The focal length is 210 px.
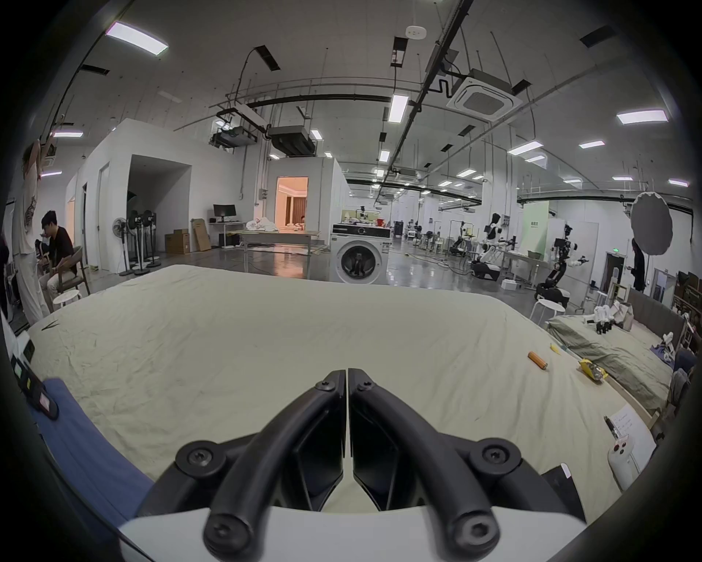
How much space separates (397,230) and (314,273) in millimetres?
4963

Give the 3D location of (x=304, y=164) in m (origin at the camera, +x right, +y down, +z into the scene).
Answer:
(-1.591, -4.019, 6.279)

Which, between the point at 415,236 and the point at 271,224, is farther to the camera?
the point at 415,236

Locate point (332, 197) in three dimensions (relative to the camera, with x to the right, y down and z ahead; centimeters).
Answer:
(-65.3, -287.9, 672.2)

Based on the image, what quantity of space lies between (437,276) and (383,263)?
252.1cm

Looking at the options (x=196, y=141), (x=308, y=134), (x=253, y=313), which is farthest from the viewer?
(x=308, y=134)

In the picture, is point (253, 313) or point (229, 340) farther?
point (253, 313)

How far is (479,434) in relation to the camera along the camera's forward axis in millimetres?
239

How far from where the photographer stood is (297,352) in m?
0.453

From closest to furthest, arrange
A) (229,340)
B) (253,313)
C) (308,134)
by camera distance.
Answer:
(229,340) < (253,313) < (308,134)

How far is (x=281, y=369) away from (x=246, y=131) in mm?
6834

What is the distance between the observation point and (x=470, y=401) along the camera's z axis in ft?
1.043

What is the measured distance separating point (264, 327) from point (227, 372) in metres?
0.200

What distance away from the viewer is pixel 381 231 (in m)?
2.014

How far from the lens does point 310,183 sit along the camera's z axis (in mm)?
6472

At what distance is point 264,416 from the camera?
27.1cm

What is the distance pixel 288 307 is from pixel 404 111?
4654 mm

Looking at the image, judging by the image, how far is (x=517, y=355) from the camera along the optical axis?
17.84 inches

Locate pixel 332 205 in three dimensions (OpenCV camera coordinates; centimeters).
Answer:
(-65.6, -260.4, 682.4)

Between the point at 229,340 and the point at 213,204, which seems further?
the point at 213,204

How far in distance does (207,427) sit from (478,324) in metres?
0.809

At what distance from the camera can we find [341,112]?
6182mm

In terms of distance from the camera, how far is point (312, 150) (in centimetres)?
601.1
